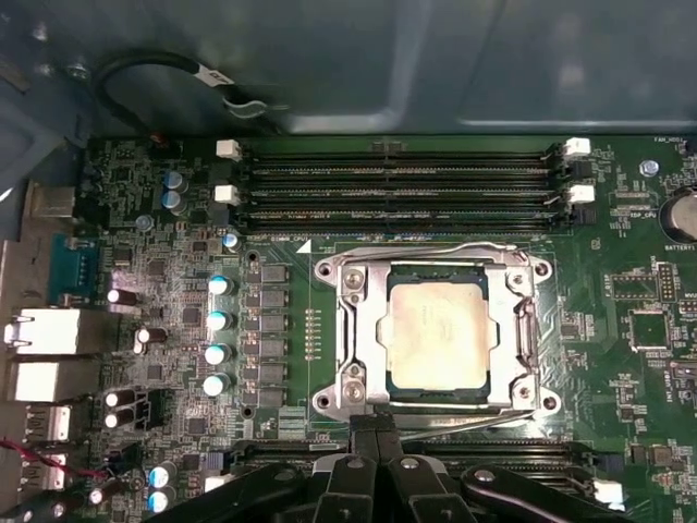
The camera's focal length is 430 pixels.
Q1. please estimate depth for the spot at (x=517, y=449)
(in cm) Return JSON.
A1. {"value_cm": 17.4}

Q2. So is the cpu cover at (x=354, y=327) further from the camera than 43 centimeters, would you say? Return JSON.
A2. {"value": false}

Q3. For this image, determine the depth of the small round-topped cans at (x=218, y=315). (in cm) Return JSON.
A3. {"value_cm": 17.8}

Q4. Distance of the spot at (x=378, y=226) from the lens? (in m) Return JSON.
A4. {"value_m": 0.188}

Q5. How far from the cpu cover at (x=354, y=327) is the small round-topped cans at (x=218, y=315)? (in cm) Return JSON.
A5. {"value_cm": 5.6}

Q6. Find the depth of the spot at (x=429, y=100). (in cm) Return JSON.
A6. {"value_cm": 17.4}

